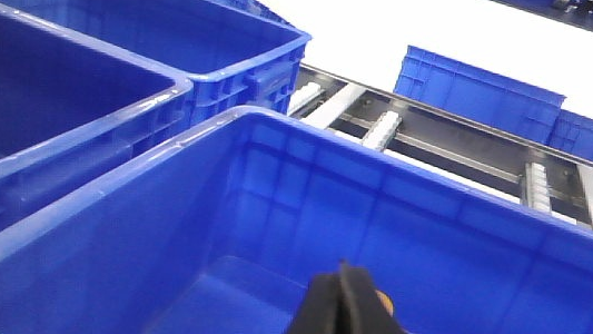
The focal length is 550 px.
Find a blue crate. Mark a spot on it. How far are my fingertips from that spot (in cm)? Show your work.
Where the fingertips would meet: pixel (343, 312), depth ~ 11.7 cm
Blue crate: pixel (509, 105), depth ~ 146.4 cm
Forward = object depth - fingertip depth = 146.4 - 11.7 = 134.7 cm
Right of the fingertips ~ 47.6 cm
Down from the fingertips ~ -18.3 cm
Total distance = sqrt(forward**2 + right**2 + down**2) = sqrt(134.7**2 + 47.6**2 + (-18.3)**2) = 144.0 cm
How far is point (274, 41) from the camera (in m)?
0.799
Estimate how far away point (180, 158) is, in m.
0.390
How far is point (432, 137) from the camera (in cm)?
114.3
